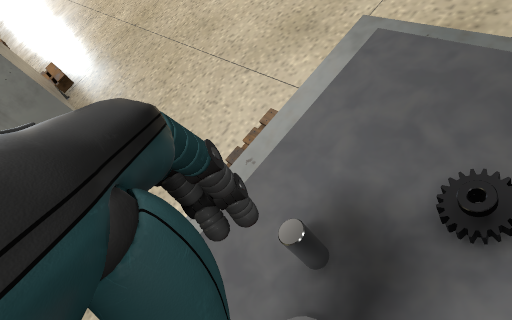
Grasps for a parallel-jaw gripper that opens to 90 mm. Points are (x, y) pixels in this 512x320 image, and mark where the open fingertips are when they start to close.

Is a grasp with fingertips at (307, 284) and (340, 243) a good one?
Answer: No

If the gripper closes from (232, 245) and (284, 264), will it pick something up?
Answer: No

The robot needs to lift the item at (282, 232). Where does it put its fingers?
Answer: [[286, 261], [320, 225]]

